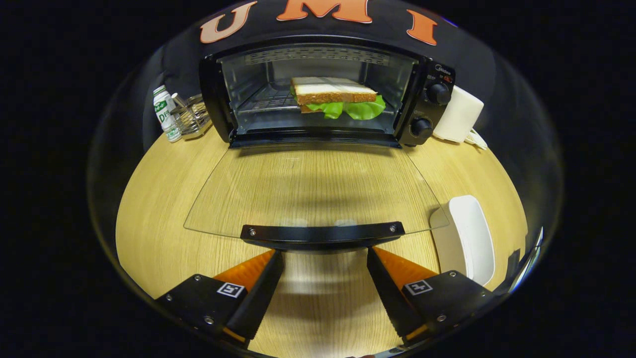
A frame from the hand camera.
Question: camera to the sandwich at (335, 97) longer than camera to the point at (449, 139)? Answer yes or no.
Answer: no

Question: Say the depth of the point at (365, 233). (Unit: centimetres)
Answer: The camera is separated from the point at (365, 233) by 11.9 cm.

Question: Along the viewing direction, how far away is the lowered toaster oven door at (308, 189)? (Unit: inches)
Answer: The lowered toaster oven door at (308, 189) is at a depth of 7.5 in.

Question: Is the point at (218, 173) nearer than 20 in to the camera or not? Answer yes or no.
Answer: yes

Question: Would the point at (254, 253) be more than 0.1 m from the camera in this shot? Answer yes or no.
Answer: yes

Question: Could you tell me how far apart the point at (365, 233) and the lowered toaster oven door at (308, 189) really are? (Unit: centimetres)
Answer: Between the point at (365, 233) and the lowered toaster oven door at (308, 189), the distance is 9.6 cm.

